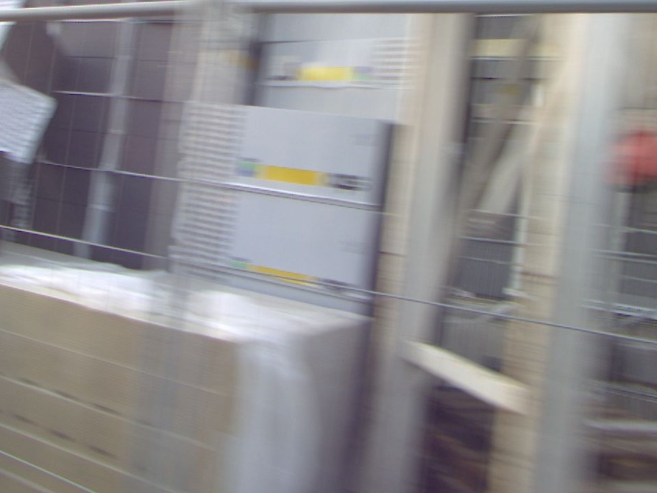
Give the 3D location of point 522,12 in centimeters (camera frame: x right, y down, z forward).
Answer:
(37, -44, 147)

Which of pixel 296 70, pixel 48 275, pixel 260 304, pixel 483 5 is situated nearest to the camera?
pixel 483 5

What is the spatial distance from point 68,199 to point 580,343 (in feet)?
9.32

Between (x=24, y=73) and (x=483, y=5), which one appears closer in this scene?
(x=483, y=5)

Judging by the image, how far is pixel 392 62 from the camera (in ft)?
11.5

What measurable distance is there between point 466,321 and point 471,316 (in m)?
0.27

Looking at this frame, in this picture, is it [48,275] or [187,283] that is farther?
[187,283]

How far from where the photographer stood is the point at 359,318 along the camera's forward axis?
11.1 feet

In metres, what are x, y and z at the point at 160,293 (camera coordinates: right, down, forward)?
(-0.75, 0.20, 3.16)

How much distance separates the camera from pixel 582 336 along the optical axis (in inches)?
87.8

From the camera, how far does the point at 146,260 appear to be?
384 centimetres

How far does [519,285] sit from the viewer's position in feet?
28.6

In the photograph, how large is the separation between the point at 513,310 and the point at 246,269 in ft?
15.5

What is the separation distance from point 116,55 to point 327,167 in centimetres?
137

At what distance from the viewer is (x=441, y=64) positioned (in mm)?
3141

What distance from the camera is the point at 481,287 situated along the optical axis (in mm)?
8727

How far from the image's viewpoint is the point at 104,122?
3872mm

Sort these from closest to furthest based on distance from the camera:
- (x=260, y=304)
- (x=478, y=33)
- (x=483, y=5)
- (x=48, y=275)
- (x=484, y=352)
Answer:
(x=483, y=5)
(x=48, y=275)
(x=260, y=304)
(x=478, y=33)
(x=484, y=352)

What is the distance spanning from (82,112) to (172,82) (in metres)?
0.59

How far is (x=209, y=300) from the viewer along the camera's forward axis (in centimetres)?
323

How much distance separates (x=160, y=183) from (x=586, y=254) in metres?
2.31

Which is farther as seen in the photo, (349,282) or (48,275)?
(349,282)

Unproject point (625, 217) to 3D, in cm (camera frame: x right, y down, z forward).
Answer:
(80, -8, 215)
